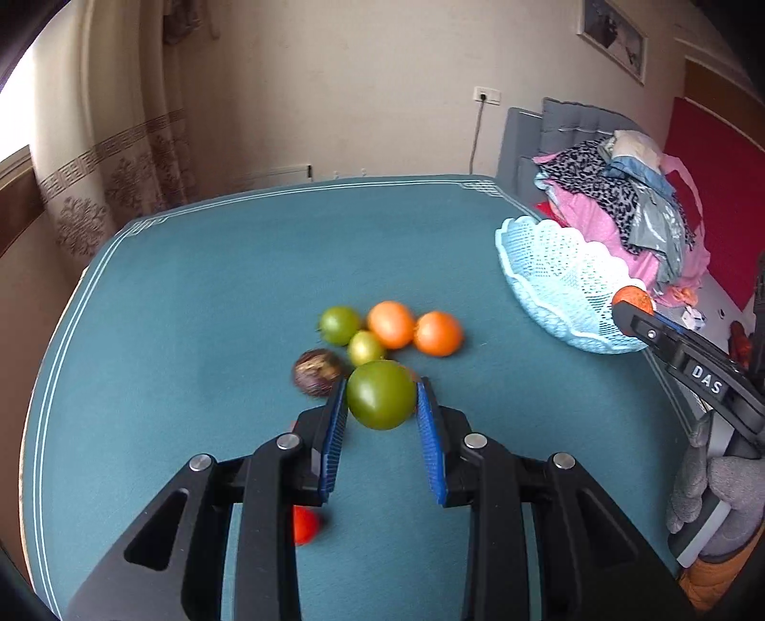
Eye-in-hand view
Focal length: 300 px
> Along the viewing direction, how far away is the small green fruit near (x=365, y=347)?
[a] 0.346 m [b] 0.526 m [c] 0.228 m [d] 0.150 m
c
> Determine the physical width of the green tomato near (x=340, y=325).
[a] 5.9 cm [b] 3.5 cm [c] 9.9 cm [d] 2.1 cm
b
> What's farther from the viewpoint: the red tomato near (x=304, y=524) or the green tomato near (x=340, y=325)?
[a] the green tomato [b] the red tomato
a
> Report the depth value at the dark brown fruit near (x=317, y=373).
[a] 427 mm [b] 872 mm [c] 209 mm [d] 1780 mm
c
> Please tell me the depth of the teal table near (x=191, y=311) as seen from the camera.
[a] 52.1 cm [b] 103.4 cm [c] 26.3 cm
c
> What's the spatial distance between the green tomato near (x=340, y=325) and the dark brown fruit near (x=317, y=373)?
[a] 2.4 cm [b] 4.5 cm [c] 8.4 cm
b
